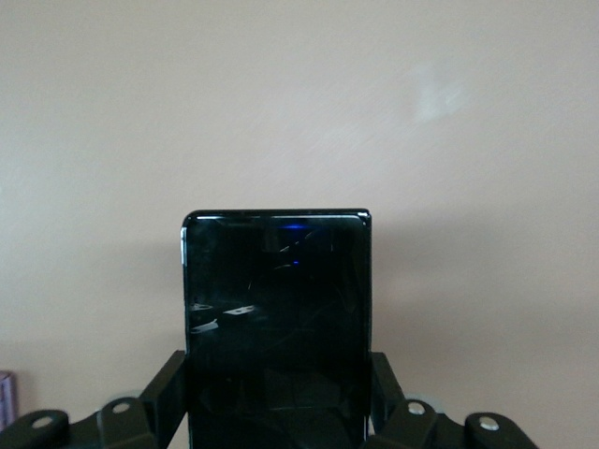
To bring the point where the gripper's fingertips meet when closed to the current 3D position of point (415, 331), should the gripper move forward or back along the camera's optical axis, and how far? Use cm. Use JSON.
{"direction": "forward", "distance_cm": 5.8}

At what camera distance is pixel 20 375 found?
24.4 cm

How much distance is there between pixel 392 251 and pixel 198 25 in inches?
6.99

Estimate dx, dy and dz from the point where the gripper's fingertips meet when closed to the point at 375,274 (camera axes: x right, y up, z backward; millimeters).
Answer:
(55, 34, -57)

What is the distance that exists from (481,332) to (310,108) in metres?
0.170

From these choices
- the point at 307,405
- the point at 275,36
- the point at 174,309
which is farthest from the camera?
the point at 174,309

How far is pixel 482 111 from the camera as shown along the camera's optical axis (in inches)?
8.18

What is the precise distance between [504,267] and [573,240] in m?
0.042

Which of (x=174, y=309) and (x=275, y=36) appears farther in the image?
(x=174, y=309)

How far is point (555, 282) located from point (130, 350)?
26.9 centimetres

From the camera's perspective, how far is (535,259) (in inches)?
8.41

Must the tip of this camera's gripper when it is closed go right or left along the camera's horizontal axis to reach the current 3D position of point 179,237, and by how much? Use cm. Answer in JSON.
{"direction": "left", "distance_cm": 6.7}

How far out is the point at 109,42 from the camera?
0.219 metres

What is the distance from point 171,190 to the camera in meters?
0.225

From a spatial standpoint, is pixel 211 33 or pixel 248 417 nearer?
pixel 248 417

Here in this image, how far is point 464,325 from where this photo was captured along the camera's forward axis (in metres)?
0.220

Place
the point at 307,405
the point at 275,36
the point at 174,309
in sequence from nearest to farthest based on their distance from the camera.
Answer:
the point at 307,405 → the point at 275,36 → the point at 174,309

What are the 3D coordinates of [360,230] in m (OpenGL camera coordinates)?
(0.021, -0.001, -0.132)

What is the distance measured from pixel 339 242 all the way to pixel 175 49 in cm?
16.7

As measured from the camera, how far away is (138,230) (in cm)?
22.9

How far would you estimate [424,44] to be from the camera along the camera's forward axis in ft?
0.677

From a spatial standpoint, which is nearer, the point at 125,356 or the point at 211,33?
the point at 211,33

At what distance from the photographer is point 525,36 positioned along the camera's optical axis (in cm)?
20.2

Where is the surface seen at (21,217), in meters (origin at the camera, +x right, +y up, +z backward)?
(-0.183, 0.007, -0.234)

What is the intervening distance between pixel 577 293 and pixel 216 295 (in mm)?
212

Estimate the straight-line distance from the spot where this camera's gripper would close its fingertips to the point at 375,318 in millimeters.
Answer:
81

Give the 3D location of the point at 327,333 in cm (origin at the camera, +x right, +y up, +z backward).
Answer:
(0.9, -3.8, -13.2)
